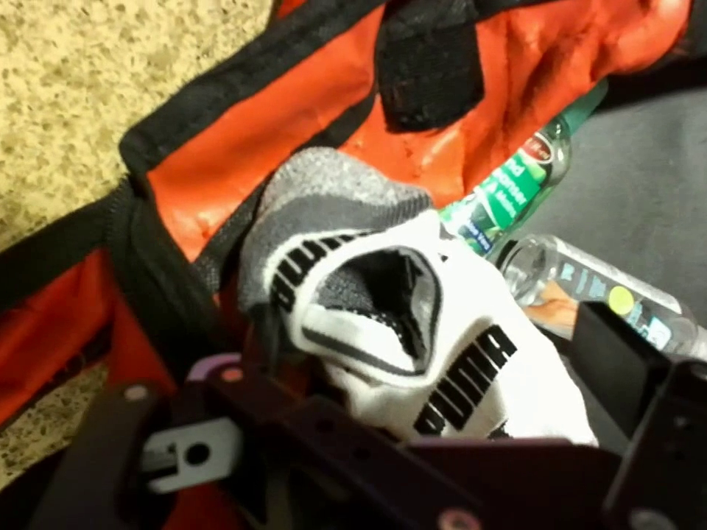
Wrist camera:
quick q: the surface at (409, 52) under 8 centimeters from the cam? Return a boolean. false
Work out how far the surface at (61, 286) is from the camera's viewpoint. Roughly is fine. 18 centimeters
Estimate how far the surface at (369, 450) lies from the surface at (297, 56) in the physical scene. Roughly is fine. 11 centimeters
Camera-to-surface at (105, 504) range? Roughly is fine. 8 centimeters
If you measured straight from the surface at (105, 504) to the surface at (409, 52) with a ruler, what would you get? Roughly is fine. 16 centimeters
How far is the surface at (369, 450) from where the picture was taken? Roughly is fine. 9 centimeters
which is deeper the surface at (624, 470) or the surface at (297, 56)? the surface at (297, 56)
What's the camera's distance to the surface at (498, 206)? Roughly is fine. 21 centimeters
